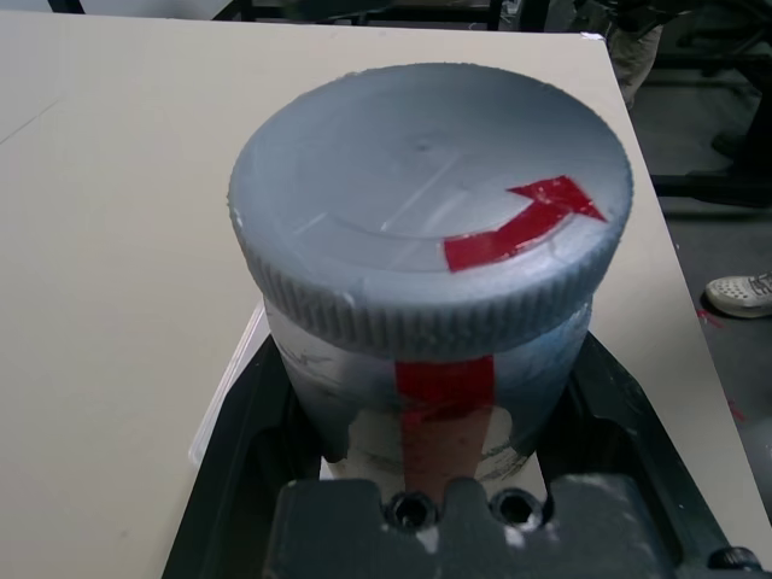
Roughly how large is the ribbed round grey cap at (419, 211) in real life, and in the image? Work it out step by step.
True span ~ 5.1 cm
Endpoints: (230, 211), (627, 211)
Apparent span = 627 - 230 = 397 px
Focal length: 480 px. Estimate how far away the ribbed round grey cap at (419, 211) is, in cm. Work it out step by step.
Depth = focal length * true span / apparent span = 480 * 5.1 / 397 = 6.2 cm
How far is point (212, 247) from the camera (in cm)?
34.1
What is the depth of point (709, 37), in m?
2.08
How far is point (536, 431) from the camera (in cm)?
8.6
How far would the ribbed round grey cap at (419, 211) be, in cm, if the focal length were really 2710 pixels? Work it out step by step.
Depth = focal length * true span / apparent span = 2710 * 5.1 / 397 = 34.8 cm
